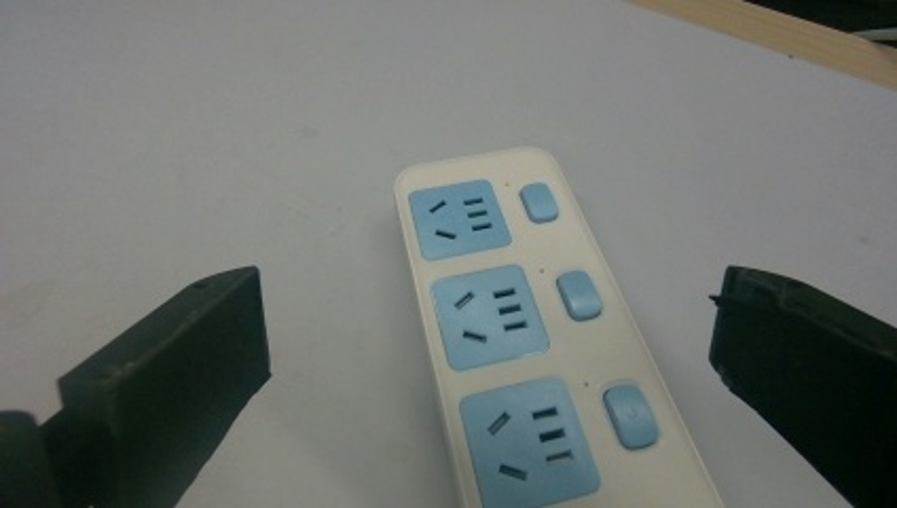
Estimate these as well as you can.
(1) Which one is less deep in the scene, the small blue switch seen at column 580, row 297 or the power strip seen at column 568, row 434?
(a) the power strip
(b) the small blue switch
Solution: a
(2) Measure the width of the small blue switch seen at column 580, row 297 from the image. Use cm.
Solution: 1.2 cm.
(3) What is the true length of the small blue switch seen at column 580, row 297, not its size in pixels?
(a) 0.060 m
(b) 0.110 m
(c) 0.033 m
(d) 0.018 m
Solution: d
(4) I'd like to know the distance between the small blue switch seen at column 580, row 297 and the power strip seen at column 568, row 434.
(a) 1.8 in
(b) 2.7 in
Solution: a
